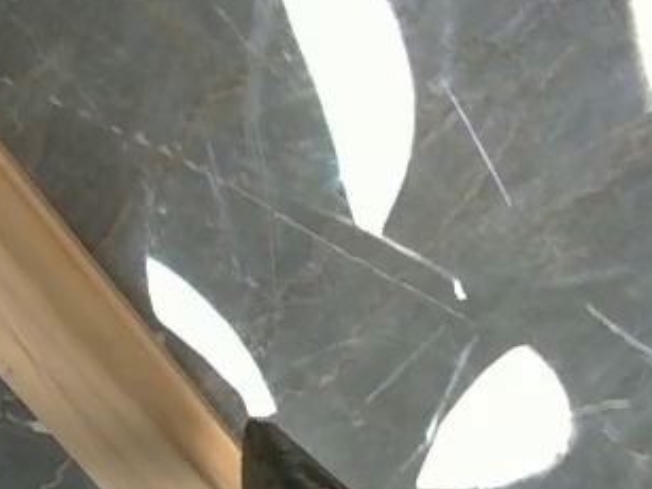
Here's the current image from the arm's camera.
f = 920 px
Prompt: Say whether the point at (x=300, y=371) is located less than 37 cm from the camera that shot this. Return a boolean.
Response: True

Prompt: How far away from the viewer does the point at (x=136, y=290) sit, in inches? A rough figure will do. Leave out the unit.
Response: 6

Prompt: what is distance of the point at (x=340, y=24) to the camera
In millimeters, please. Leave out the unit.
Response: 153

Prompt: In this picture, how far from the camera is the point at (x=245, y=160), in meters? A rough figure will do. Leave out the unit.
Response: 0.15

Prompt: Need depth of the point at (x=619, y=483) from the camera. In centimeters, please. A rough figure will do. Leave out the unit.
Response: 20

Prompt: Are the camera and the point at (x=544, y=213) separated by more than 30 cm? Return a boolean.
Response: False

